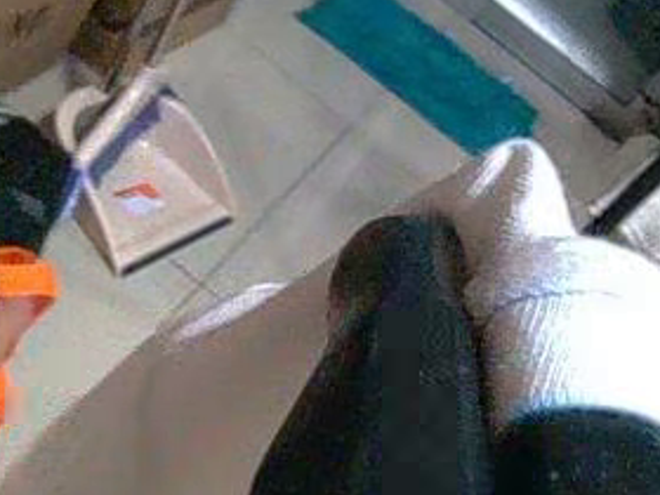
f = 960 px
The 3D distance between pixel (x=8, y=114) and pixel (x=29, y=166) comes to 0.3 feet.
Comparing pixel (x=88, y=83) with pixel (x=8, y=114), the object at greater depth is pixel (x=88, y=83).
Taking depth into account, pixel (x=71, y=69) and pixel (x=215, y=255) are 1.1 feet apart.
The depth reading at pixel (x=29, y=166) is 3.6 feet.
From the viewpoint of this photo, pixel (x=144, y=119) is 4.3 feet away.
